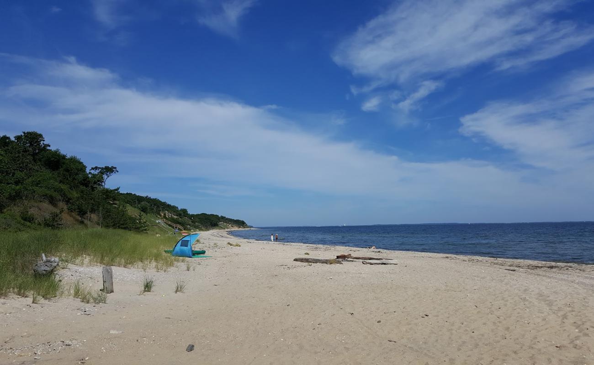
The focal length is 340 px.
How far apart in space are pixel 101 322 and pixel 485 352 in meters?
7.08

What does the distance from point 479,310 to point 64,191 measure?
99.2ft

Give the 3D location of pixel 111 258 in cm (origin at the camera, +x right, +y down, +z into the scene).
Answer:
(-676, 277, 1251)

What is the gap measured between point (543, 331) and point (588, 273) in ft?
42.3

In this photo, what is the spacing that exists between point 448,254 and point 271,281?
2110 cm

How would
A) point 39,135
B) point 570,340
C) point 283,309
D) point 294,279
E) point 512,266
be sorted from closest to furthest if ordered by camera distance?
point 570,340
point 283,309
point 294,279
point 512,266
point 39,135

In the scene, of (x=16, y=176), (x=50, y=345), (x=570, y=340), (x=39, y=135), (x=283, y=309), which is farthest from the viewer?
(x=39, y=135)

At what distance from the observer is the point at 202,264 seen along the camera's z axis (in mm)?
17047

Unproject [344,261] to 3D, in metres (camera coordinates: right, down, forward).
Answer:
(2.62, 4.35, 18.83)

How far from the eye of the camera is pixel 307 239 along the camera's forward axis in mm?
62500

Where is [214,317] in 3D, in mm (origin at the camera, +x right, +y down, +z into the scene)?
(-1822, 2999, 7629)

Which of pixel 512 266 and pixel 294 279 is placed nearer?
pixel 294 279

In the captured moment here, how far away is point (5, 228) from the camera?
14.7m

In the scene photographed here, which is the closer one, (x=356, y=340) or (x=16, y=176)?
(x=356, y=340)

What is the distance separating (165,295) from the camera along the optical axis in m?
9.66

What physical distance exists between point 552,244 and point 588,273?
2502cm

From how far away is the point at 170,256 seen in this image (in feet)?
55.1

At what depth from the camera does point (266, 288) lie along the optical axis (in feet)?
36.0

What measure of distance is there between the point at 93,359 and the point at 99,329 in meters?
1.46

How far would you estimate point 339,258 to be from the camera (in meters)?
20.5

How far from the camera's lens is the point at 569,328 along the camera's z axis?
7059 mm

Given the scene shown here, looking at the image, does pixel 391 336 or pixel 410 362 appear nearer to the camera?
pixel 410 362

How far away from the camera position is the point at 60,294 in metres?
7.77
